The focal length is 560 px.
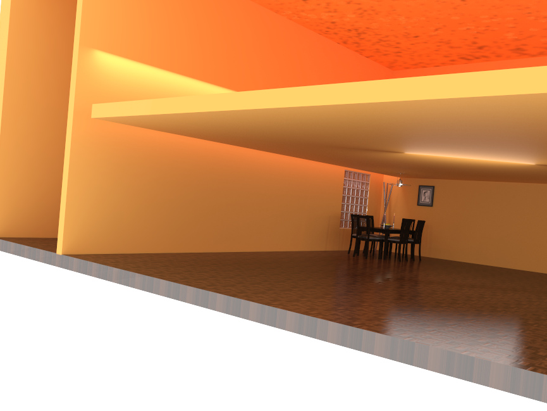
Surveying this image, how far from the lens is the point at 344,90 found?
4447 millimetres

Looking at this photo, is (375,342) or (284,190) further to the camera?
(284,190)

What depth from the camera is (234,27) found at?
909 cm

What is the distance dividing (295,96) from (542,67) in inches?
76.5

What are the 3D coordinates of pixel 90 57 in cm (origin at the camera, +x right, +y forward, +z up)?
(-234, 717, 190)

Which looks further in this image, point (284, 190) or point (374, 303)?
point (284, 190)

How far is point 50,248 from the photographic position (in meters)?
7.58

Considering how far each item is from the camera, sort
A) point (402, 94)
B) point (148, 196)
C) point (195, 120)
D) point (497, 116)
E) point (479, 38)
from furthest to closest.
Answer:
point (479, 38)
point (148, 196)
point (195, 120)
point (497, 116)
point (402, 94)

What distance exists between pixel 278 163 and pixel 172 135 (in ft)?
8.21

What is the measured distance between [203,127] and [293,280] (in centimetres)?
212

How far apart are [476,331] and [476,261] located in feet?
24.9

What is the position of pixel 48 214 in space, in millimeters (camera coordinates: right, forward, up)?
(-3636, 8995, -143)

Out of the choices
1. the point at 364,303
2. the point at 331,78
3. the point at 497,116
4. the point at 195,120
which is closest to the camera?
the point at 497,116

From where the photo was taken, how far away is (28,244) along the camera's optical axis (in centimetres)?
778

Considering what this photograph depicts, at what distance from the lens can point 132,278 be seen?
6078 mm

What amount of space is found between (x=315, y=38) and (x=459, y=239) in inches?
203

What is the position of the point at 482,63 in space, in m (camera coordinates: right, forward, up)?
(4.36, 11.84, 2.96)

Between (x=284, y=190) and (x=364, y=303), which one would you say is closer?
(x=364, y=303)

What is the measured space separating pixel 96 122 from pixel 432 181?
7748 mm

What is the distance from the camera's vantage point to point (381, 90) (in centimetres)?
424

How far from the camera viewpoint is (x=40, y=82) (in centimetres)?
875

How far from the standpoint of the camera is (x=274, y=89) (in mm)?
4913

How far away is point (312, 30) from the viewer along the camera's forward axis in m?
10.7
